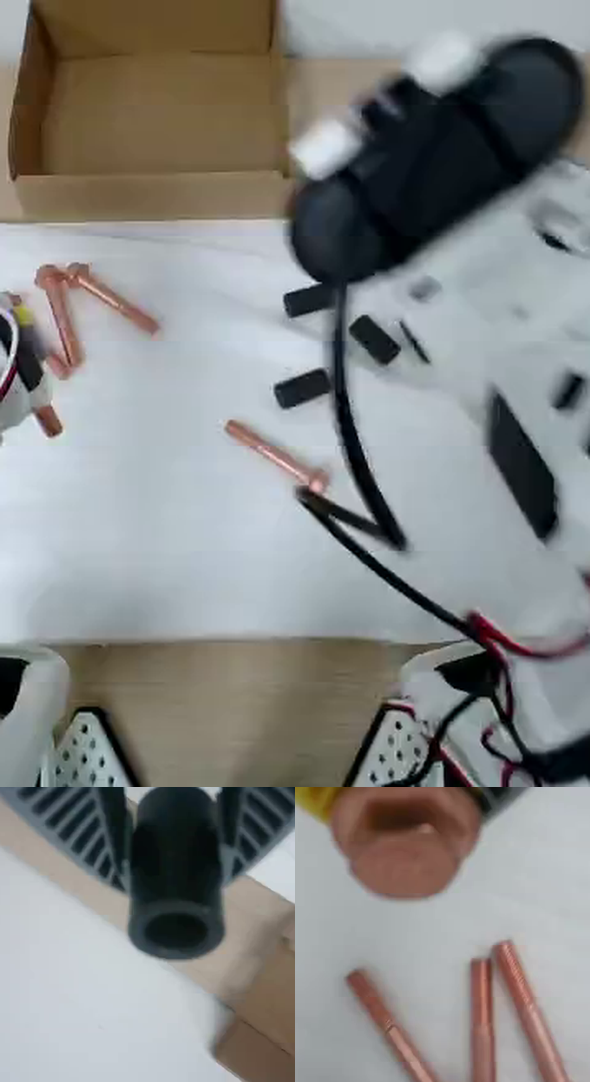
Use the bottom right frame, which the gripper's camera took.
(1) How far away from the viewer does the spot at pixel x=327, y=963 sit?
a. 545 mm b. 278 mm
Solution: b
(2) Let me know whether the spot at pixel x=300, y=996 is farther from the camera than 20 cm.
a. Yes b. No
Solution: a
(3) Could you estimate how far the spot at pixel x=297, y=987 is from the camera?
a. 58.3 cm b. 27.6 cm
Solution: b
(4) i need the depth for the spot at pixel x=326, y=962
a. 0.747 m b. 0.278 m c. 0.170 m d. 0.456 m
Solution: b
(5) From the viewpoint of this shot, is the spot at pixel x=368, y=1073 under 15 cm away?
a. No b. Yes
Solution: a
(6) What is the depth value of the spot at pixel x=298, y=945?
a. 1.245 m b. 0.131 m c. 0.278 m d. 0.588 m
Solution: c
